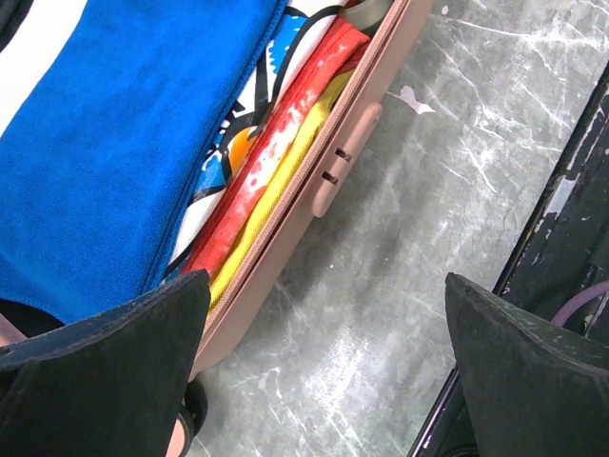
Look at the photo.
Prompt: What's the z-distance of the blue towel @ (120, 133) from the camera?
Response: ~275 mm

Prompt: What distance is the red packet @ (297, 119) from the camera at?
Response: ~275 mm

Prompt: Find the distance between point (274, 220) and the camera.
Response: ~225 mm

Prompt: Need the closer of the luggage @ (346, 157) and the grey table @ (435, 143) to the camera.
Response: the luggage

